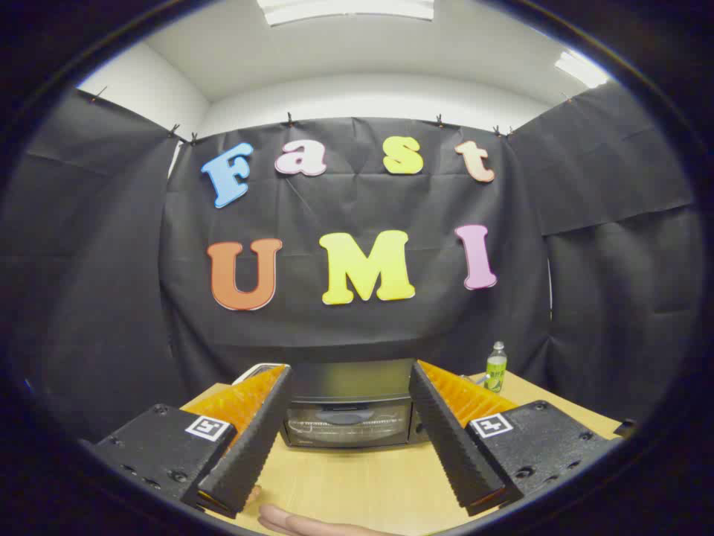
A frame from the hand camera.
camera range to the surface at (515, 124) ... 123.0 cm.
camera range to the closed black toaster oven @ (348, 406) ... 36.7 cm.
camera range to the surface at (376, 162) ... 108.7 cm.
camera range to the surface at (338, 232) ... 96.2 cm.
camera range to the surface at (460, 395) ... 9.2 cm.
